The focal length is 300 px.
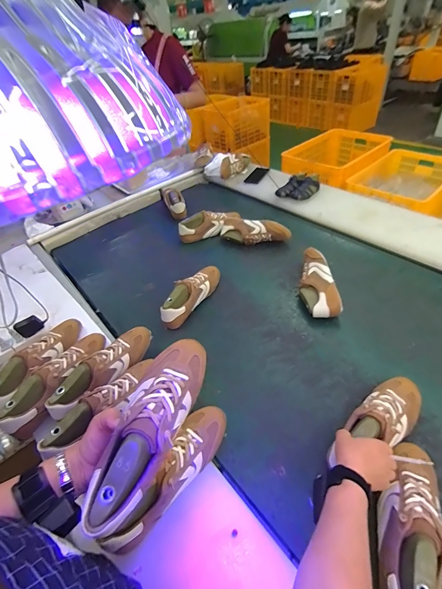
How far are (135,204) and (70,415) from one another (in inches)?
42.39

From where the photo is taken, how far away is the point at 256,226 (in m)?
1.08

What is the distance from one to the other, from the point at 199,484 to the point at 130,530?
0.425 ft

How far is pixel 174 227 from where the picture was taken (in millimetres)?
1316

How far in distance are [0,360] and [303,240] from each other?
3.338ft

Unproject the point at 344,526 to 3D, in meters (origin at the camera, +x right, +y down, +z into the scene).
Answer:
(0.150, 0.280, 0.378)

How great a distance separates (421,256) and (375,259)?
0.460 ft

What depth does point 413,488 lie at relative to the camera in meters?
0.52

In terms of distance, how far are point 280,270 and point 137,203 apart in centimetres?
81.9

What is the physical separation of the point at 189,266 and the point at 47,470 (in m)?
0.74

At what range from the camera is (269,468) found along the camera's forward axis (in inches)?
23.83

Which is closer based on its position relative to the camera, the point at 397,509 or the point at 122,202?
the point at 397,509

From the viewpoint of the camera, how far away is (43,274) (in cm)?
107.5

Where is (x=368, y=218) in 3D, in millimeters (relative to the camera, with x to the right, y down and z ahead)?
(563, -296, 1104)

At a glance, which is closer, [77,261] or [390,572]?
[390,572]

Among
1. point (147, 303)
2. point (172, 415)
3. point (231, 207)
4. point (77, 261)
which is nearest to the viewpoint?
point (172, 415)

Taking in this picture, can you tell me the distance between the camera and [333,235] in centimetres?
111.7

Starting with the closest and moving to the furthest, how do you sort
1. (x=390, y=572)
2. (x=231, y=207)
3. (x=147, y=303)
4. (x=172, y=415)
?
(x=172, y=415)
(x=390, y=572)
(x=147, y=303)
(x=231, y=207)

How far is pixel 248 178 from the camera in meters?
1.44

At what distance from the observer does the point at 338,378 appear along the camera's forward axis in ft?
2.37

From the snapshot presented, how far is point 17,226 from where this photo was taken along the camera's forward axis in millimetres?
1266

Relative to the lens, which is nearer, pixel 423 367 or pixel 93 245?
pixel 423 367

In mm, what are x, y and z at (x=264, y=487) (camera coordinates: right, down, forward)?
(82, 359, 580)
